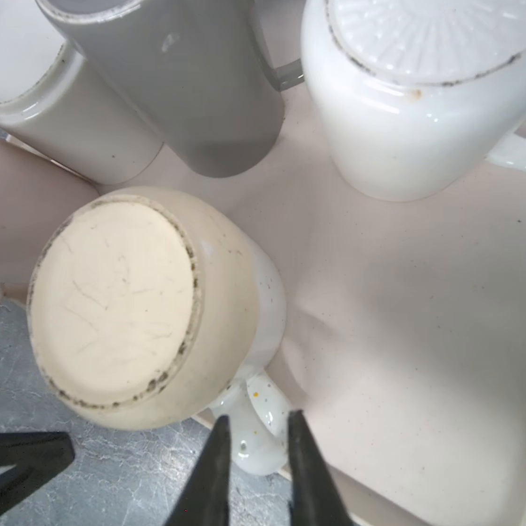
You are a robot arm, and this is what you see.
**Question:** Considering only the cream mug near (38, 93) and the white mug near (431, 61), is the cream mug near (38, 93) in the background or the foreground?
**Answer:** the background

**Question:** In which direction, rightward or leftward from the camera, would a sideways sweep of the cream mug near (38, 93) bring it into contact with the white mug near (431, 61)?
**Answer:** rightward

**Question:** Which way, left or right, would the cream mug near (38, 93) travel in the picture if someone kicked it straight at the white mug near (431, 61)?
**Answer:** right

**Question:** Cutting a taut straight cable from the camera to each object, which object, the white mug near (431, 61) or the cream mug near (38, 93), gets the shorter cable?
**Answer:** the white mug

